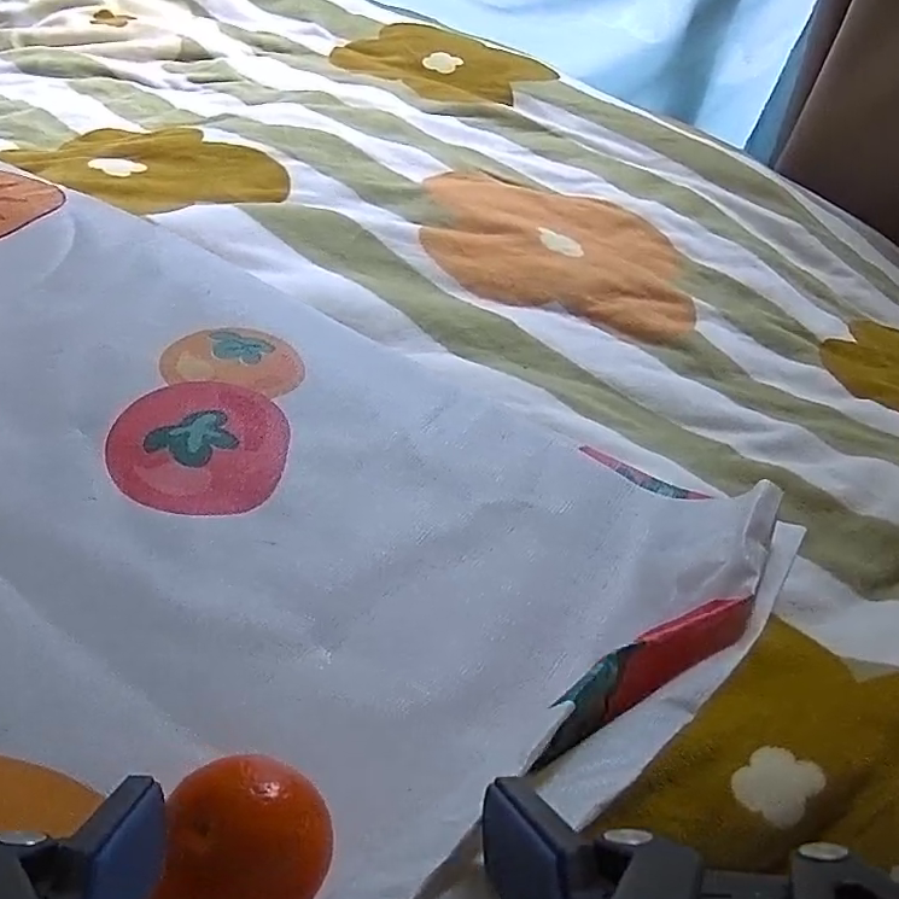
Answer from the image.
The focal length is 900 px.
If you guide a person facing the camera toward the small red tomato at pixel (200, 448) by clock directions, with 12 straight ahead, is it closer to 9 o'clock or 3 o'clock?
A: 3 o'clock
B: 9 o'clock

A

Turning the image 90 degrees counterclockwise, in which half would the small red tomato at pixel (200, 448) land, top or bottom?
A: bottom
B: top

A

